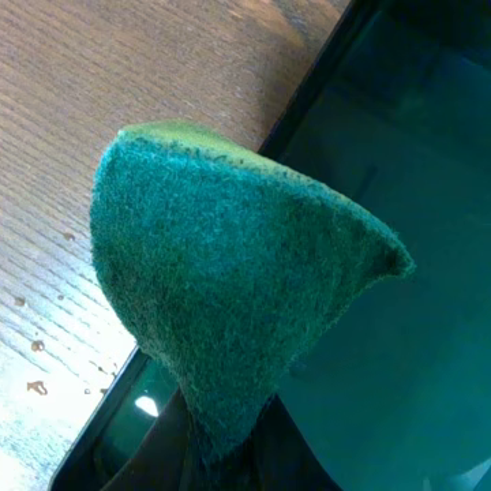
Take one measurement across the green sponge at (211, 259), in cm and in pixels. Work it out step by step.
Physical size ≈ 5.1 cm
Opposite edges: (105, 153), (306, 353)
Apparent size = √((306 - 105)² + (353 - 153)²) = 284 px
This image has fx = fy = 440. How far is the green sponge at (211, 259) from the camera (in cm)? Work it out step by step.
Depth = focal length × physical size / apparent size = 440 × 5.1 / 284 = 7.9 cm
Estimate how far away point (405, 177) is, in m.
0.185
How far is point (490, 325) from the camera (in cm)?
19.1
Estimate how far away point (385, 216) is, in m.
0.187
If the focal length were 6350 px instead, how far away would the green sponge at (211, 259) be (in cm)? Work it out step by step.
Depth = focal length × physical size / apparent size = 6350 × 5.1 / 284 = 114.0 cm
